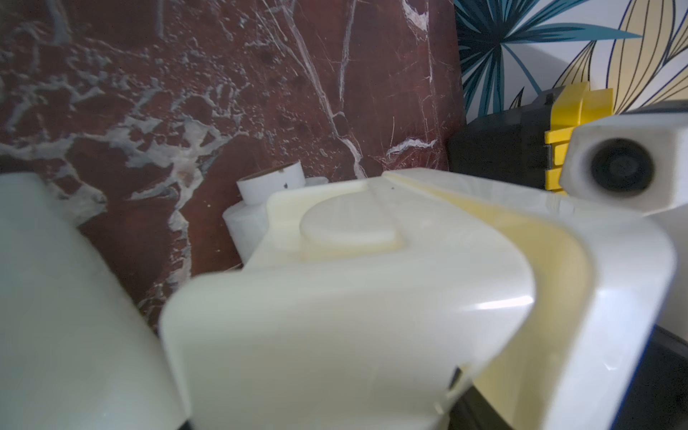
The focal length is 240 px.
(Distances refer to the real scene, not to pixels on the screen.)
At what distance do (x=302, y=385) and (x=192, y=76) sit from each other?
0.17m

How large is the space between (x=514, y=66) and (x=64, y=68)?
0.55 meters

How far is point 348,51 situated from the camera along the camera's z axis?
23.6cm

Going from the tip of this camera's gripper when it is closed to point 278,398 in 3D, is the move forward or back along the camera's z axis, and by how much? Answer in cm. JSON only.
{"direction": "back", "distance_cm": 4.0}

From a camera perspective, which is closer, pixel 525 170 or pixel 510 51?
pixel 525 170

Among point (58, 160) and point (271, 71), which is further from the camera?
point (271, 71)

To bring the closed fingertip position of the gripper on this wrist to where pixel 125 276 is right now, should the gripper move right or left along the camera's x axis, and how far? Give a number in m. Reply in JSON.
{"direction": "left", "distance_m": 0.120}

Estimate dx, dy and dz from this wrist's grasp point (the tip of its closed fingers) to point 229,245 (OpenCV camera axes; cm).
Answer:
(-8.0, -3.0, 7.3)

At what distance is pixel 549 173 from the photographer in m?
0.29

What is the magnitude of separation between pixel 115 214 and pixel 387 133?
9.88 inches

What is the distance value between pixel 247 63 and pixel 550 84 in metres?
0.48

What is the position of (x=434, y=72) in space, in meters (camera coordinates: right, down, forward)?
(0.135, -0.196, 0.354)

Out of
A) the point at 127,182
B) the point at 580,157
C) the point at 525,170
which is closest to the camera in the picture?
the point at 580,157

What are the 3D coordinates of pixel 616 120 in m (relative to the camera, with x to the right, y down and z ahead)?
(0.098, -0.031, 0.086)

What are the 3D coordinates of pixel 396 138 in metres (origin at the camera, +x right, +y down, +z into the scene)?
(0.066, -0.088, 0.299)

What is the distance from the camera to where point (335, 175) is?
23.4 centimetres

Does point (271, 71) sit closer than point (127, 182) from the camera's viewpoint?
No

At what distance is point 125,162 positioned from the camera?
13.0 centimetres

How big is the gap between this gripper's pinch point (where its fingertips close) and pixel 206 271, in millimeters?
112

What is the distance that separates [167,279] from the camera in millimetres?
145

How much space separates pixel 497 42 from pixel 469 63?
50 millimetres

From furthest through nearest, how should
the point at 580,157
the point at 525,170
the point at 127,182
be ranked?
1. the point at 525,170
2. the point at 127,182
3. the point at 580,157

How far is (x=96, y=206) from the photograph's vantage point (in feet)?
0.40

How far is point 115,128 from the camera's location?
4.98 inches

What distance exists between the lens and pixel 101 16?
12.1 centimetres

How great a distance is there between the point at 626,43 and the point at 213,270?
563mm

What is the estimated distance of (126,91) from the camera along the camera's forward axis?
129 mm
